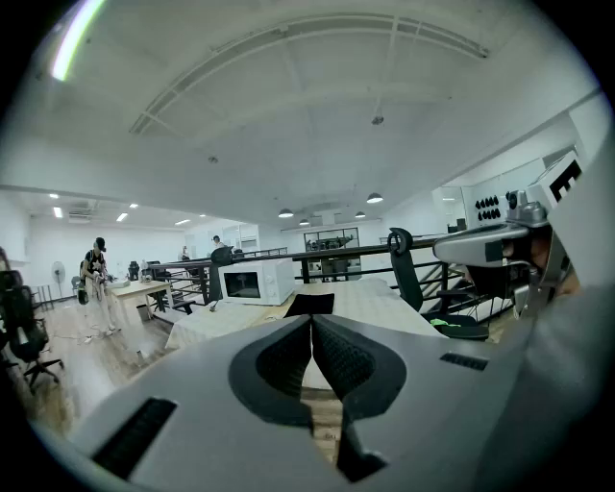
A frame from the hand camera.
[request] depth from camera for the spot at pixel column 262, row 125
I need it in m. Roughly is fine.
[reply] 2.3 m
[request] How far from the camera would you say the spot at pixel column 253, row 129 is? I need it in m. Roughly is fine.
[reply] 2.4 m
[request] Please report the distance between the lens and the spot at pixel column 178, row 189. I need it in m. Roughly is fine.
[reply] 2.3 m
